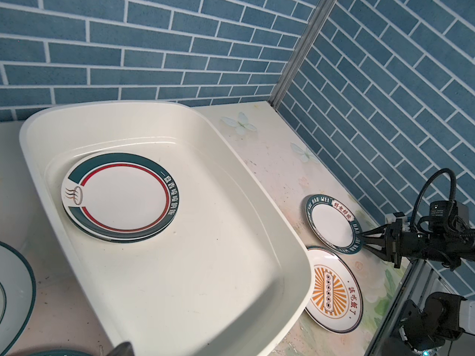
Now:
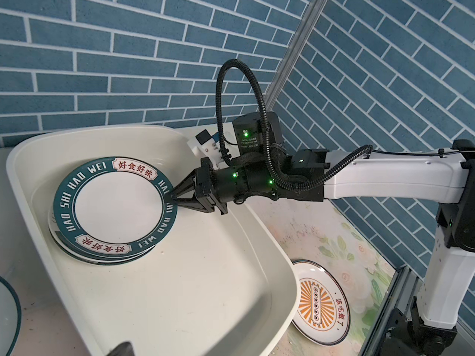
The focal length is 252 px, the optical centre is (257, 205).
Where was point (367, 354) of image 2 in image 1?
[379, 343]
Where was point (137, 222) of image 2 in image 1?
[150, 201]
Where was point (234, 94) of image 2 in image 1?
[249, 73]
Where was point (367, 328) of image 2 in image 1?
[379, 318]
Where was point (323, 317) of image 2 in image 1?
[336, 305]
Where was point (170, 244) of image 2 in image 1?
[182, 224]
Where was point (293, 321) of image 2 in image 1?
[306, 308]
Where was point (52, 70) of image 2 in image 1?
[65, 40]
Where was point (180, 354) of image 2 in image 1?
[192, 334]
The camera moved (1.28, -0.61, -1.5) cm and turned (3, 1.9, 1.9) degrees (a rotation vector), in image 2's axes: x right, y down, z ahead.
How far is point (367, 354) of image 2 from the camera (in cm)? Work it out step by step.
Same point in image 1: (379, 343)
Lens distortion: small, but non-square pixels can throw off triangulation
Depth ≈ 54.7 cm
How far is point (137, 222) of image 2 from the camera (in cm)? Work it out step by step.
Same point in image 1: (150, 201)
Lens distortion: small
Corrected for the turn = (150, 201) rotated by (-3, -1.9, -1.9) degrees = (140, 218)
Parallax in y = 218 − 222 = -4 px, too small to triangulate
Depth ≈ 46.8 cm
